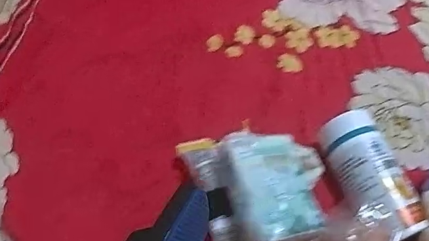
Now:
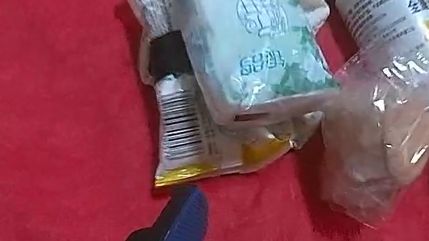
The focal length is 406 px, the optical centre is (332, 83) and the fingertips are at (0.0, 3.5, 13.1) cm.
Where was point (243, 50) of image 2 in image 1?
[269, 209]
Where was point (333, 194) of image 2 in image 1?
out of view
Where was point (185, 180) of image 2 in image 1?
out of view
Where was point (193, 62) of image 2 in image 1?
[237, 212]
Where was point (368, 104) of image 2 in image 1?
[346, 238]
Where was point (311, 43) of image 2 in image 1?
[310, 198]
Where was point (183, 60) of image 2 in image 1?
[229, 207]
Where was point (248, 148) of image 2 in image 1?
out of view
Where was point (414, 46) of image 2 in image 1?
[378, 196]
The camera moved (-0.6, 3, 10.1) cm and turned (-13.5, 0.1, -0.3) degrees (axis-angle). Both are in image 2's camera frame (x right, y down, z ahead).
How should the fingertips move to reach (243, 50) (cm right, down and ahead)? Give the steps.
Match in image 1: (269, 209)
Lens distortion: too large to triangulate
Depth by eye ≈ 14.3 cm
Right of the camera = (x - centre x) · depth / focal length = (243 - 332) · 14.3 / 406 = -3.1 cm
Down from the camera = (y - centre y) · depth / focal length = (50 - 83) · 14.3 / 406 = -1.2 cm
Offset = (right, down, depth) - fingertips = (-3.1, -1.2, 14.3) - (0.0, 3.5, 13.1) = (-3.1, -4.7, 1.2) cm
Between the fingers? no
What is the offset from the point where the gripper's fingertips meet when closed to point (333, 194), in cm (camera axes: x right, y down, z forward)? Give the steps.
Match in image 1: out of view, so can't triangulate
Depth by eye ≈ 16.7 cm
Right of the camera = (x - centre x) · depth / focal length = (333 - 332) · 16.7 / 406 = 0.0 cm
Down from the camera = (y - centre y) · depth / focal length = (194 - 83) · 16.7 / 406 = 4.6 cm
Offset = (right, down, depth) - fingertips = (0.0, 4.6, 16.7) - (0.0, 3.5, 13.1) = (0.0, 1.1, 3.6) cm
Between the fingers? no
